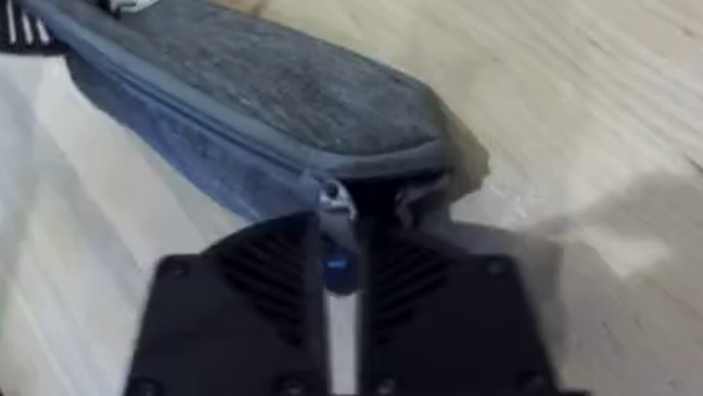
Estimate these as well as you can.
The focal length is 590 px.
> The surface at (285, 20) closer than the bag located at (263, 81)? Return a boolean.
False
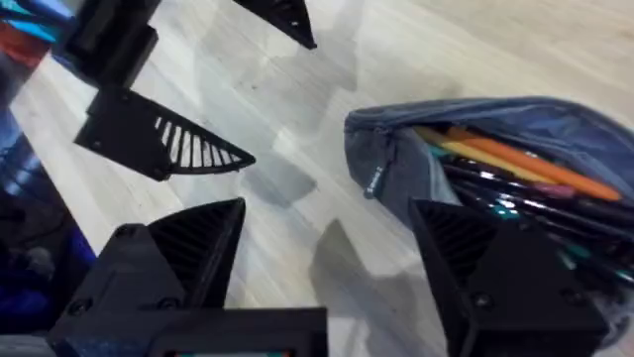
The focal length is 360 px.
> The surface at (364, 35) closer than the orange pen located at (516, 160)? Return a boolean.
False
